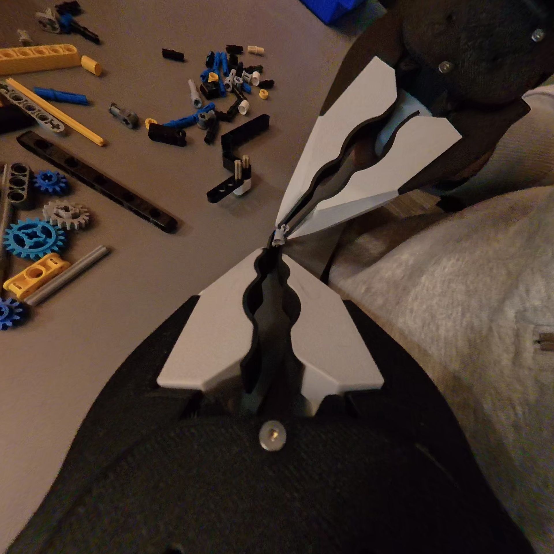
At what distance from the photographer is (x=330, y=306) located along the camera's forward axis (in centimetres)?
9.2

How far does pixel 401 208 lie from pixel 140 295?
0.247 meters

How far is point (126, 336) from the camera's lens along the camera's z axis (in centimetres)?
11.6

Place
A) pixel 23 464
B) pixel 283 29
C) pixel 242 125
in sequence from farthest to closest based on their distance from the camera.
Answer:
pixel 283 29 > pixel 242 125 > pixel 23 464

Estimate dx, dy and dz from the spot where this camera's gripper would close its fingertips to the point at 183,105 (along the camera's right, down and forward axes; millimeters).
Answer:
(-70, -115, 23)

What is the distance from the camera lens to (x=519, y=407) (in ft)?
0.299

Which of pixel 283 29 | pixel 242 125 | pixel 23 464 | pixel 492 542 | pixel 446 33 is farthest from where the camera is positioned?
pixel 283 29

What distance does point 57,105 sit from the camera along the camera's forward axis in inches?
5.53

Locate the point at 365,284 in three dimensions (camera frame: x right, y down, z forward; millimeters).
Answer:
(61, 5, 159)

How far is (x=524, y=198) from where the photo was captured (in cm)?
14.7

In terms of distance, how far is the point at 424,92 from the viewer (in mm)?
128

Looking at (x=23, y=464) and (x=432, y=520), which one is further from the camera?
(x=23, y=464)

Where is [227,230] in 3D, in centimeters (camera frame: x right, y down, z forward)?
(-3.3, -3.2, 15.6)

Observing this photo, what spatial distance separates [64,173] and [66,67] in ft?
0.270

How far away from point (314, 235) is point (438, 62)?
0.112 metres

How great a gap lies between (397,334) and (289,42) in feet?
1.060

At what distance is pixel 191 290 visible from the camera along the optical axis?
0.444 ft

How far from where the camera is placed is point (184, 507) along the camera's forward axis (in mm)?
41

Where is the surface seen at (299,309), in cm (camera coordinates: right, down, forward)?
(0.9, 1.3, 9.4)

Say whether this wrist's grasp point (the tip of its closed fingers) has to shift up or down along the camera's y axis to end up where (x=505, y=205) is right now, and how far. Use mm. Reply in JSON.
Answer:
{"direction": "up", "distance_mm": 30}

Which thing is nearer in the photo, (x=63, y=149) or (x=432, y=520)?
(x=432, y=520)

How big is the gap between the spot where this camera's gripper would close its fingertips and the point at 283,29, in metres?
0.287

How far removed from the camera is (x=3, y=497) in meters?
0.086

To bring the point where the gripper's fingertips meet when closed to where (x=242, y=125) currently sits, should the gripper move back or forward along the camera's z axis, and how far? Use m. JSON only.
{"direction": "forward", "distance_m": 0.028}

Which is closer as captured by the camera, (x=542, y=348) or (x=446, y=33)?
(x=542, y=348)

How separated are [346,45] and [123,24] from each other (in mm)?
271

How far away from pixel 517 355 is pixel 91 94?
10.79 inches
